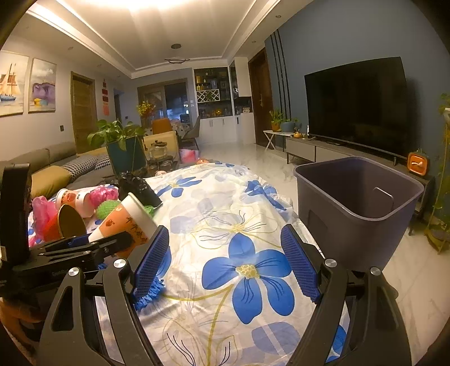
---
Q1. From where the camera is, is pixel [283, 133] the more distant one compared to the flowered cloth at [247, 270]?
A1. Yes.

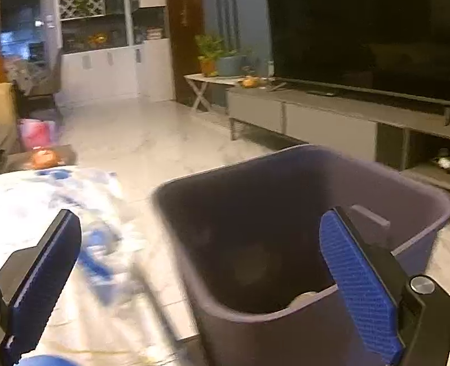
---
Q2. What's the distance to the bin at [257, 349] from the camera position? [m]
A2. Roughly 0.20 m.

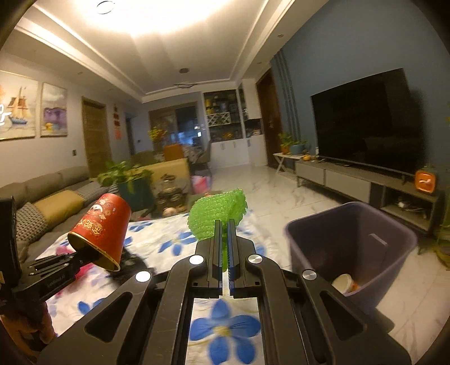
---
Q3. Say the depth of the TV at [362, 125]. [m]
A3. Roughly 1.20 m.

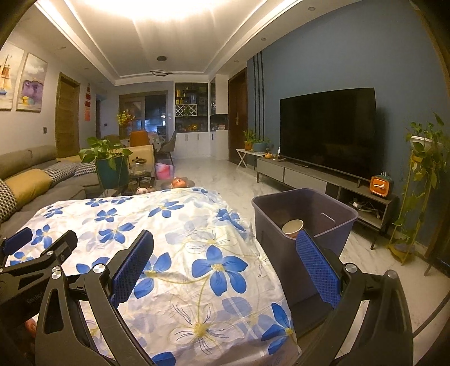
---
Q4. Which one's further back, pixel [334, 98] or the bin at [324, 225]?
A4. Pixel [334, 98].

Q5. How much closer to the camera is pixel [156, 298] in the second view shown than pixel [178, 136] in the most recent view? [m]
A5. 4.68 m.

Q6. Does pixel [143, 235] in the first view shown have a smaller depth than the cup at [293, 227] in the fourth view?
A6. Yes.

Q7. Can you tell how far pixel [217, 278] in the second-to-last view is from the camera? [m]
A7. Roughly 0.07 m.

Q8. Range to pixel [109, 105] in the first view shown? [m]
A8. Roughly 3.33 m.

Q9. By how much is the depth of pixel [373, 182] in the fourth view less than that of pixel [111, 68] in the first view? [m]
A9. 1.69 m.

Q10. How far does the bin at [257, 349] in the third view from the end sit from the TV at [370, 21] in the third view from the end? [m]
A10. Roughly 1.69 m.

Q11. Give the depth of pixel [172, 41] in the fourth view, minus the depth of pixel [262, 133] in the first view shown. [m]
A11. -1.65 m.

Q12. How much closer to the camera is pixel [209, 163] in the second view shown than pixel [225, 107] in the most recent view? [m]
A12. 2.35 m.

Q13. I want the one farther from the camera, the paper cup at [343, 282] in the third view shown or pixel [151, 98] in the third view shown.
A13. Pixel [151, 98] in the third view shown.

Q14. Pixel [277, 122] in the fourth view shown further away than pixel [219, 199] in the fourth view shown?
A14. Yes.

